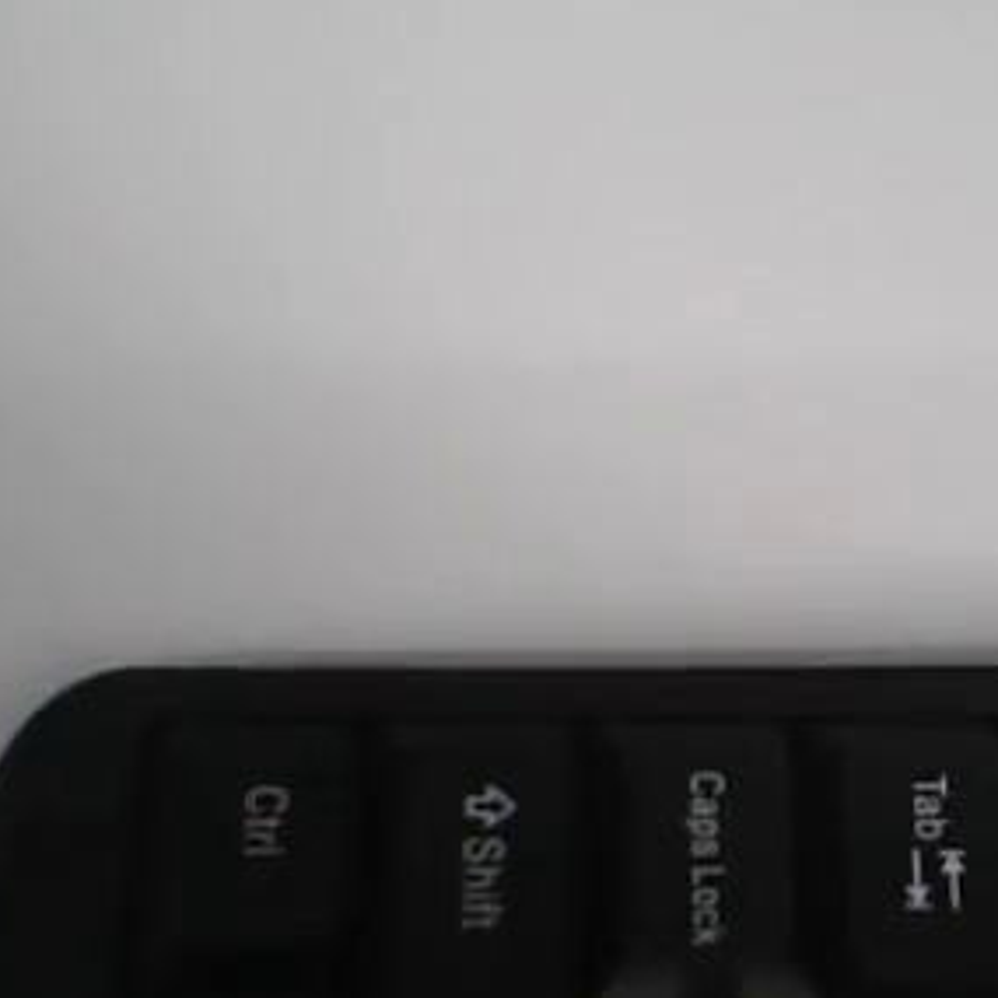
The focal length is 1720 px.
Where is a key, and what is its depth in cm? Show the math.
Location: (705, 821)
Opposite edges: (614, 843), (793, 843)
Span in pixels = 793 − 614 = 179 px
Physical span ≈ 1.5 cm
Depth = focal length × physical span ÷ span in pixels = 1720 × 1.5 ÷ 179 = 14.4 cm
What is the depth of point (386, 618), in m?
0.172
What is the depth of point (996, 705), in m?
0.154
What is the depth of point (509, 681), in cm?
15.4
